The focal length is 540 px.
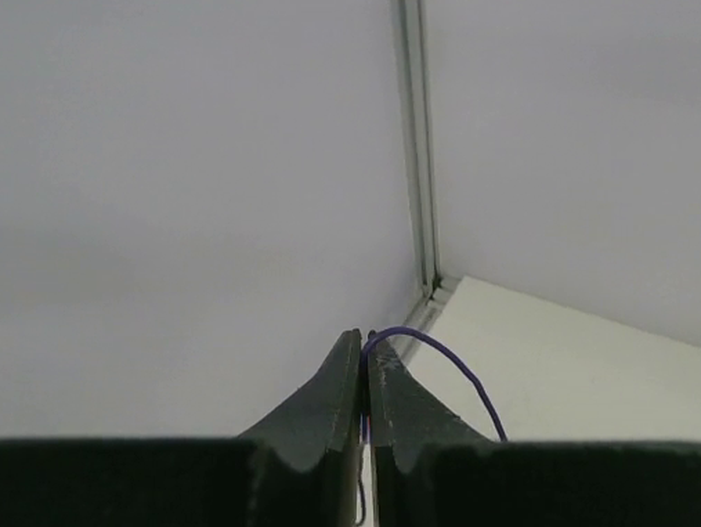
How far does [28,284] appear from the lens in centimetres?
35.9

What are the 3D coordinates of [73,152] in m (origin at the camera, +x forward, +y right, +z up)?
(0.362, -0.181, 0.072)

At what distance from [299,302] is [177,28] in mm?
324

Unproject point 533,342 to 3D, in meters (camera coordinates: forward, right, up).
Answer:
(0.774, 0.265, -0.114)

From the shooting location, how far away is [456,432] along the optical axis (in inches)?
3.07

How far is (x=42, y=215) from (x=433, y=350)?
569 mm

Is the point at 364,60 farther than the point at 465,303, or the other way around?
the point at 465,303

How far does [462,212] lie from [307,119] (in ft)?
1.097

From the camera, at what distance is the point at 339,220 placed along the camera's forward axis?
0.663 m

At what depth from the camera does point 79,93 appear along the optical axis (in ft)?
1.165

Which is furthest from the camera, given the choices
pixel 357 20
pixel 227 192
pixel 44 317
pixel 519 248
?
pixel 519 248

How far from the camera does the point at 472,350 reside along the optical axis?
78.3 centimetres

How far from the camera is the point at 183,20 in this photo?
1.332ft

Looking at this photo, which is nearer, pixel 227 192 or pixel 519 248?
pixel 227 192

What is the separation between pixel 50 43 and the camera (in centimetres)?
33.2

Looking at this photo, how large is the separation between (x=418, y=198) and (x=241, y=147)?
377 mm

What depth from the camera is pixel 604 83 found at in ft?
1.893

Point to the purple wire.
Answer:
[451, 353]
